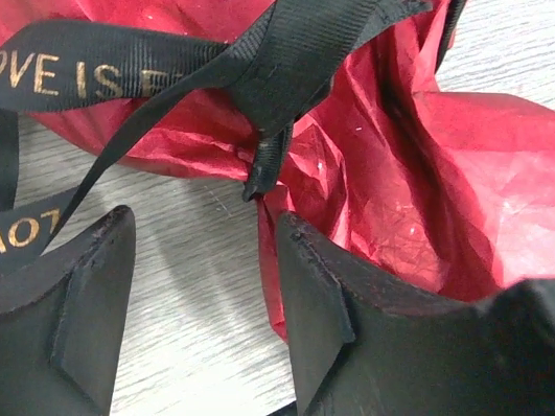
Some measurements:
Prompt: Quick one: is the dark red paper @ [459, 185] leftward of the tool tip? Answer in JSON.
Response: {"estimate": false}

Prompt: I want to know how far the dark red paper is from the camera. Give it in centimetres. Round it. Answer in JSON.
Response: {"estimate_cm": 12}

